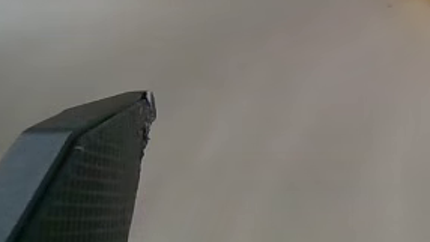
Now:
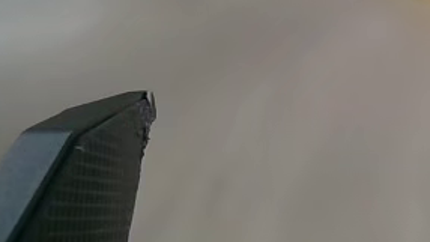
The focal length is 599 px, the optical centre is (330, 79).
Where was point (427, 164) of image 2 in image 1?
[405, 167]
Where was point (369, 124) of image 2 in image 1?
[350, 123]
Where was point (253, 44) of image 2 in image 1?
[239, 36]
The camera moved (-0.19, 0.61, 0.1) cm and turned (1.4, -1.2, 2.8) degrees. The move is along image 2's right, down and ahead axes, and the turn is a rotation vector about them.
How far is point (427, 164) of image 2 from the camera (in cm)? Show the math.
Match in image 1: (405, 167)
Lens distortion: small
Corrected for the turn = (405, 167) rotated by (-1.4, 1.2, -2.8) degrees = (423, 178)
Shift in y = 178 − 164 = 14 px
Pixels from centre = 178 − 79 = 99 px
Depth = (focal length × move down − pixels from centre × move ahead) ÷ shift = (599 × 0.61 − 99 × 0.1) ÷ 14 = (365.39 − 9.9) ÷ 14 = 355.49 ÷ 14 = 25.4 cm
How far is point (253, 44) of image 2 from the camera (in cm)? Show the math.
Match in image 1: (239, 36)
Lens distortion: small
Corrected for the turn = (239, 36) rotated by (-1.4, 1.2, -2.8) degrees = (250, 55)
Shift in y = 55 − 44 = 11 px
Pixels from centre = 55 − 79 = -24 px
Depth = (focal length × move down − pixels from centre × move ahead) ÷ shift = (599 × 0.61 − (-24) × 0.1) ÷ 11 = (365.39 − (-2.4)) ÷ 11 = 367.79 ÷ 11 = 33.4 cm
